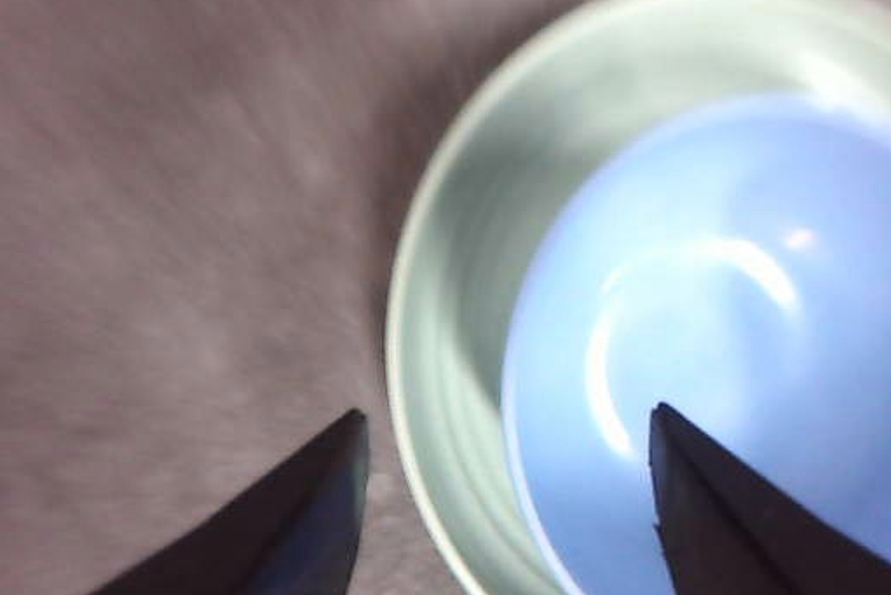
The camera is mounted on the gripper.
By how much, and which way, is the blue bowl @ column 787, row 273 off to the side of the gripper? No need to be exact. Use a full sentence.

The lateral offset of the blue bowl @ column 787, row 273 from the gripper fingertips is 8 cm right.

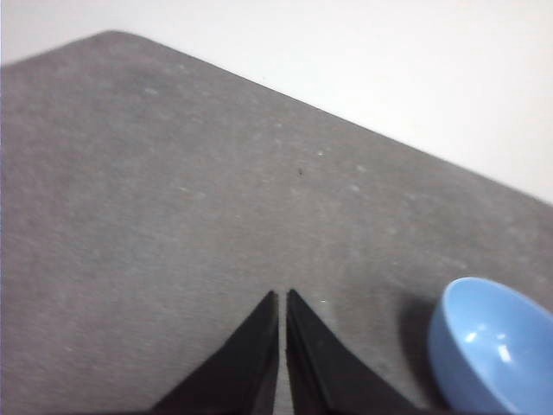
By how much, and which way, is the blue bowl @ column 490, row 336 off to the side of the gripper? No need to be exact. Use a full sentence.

The lateral offset of the blue bowl @ column 490, row 336 from the gripper fingertips is 17 cm right.

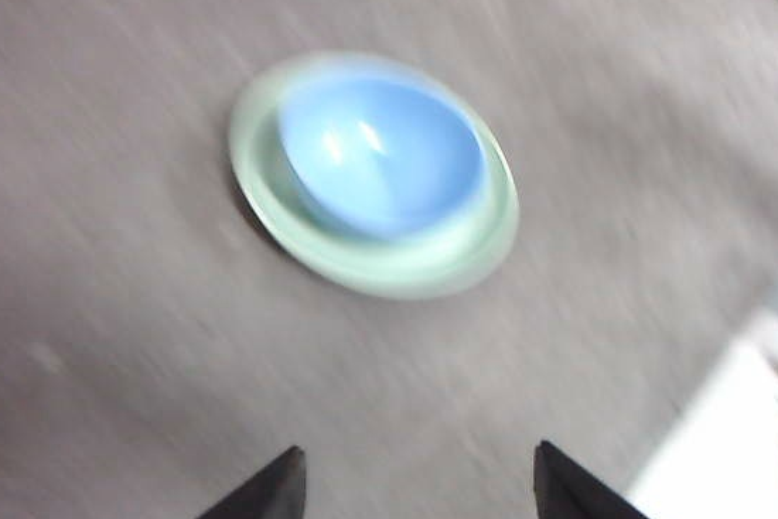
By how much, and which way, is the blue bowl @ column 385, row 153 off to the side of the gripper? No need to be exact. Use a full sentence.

The lateral offset of the blue bowl @ column 385, row 153 from the gripper fingertips is 3 cm left.

